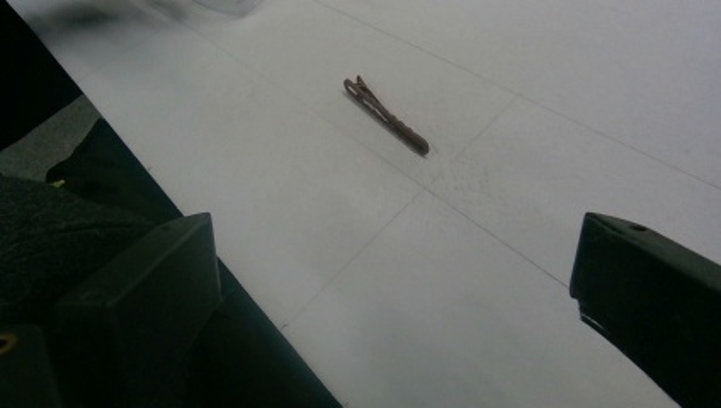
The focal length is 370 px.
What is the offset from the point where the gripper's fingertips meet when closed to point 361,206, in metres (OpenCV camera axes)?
(-0.008, -0.005, 0.099)

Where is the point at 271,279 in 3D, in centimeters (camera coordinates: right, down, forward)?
(-4.7, 4.1, 19.8)

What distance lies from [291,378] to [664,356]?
0.471 feet

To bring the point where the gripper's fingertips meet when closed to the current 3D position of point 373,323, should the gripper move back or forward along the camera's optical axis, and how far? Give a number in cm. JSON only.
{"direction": "forward", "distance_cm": 6.5}

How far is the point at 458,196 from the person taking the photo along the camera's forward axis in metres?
0.205

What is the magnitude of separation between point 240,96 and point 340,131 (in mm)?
91

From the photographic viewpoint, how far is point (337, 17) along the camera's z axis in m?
0.309

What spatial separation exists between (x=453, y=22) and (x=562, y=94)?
0.103m

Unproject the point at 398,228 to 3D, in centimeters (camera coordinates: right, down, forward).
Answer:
(2.1, 1.4, 20.1)

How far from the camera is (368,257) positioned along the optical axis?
196 mm

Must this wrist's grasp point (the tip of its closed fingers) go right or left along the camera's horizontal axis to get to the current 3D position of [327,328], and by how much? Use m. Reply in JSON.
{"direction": "left", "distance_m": 0.025}

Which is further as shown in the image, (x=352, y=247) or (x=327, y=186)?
(x=327, y=186)

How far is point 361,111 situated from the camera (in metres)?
0.250

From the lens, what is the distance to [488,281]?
0.179m

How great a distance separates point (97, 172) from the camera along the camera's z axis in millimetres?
299

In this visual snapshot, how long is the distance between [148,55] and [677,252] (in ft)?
1.256

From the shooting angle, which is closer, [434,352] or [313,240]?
[434,352]

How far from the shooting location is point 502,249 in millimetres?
186

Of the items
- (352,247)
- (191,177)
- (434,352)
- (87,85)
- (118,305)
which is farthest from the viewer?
(87,85)

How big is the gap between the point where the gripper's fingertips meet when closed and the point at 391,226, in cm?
9.0

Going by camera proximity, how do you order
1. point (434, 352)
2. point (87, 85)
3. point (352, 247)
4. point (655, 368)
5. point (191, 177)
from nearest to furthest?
point (655, 368)
point (434, 352)
point (352, 247)
point (191, 177)
point (87, 85)

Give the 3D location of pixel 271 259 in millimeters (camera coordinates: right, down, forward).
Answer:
(-49, 31, 204)

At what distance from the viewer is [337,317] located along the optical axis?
18.2 cm

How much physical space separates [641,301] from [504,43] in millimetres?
232

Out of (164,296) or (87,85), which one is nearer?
(164,296)

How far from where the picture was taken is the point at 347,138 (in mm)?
240
